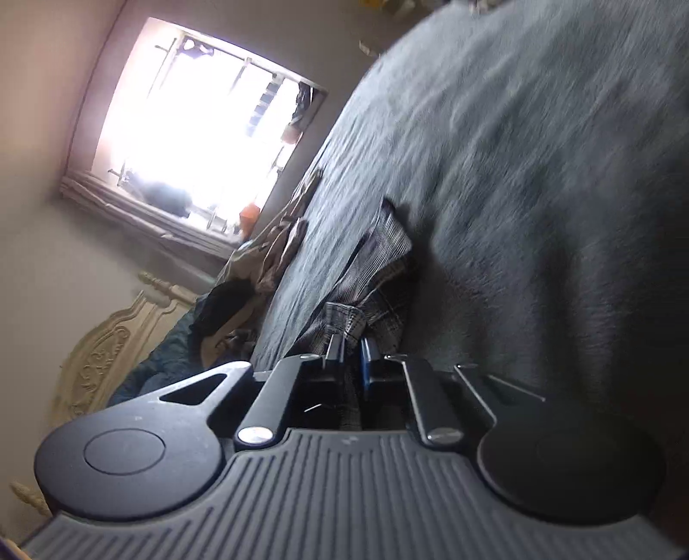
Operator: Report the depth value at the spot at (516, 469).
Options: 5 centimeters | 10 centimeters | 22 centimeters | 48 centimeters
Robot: 5 centimeters
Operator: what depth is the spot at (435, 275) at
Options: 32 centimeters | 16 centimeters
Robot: 16 centimeters
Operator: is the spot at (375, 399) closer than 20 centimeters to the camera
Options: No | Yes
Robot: Yes
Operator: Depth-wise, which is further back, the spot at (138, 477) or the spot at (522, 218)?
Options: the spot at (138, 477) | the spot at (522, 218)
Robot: the spot at (522, 218)
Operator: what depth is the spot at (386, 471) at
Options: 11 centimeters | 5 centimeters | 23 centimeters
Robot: 5 centimeters
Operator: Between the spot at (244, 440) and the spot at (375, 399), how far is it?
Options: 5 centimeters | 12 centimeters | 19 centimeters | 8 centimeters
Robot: 5 centimeters
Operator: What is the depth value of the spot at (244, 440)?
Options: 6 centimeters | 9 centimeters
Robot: 6 centimeters
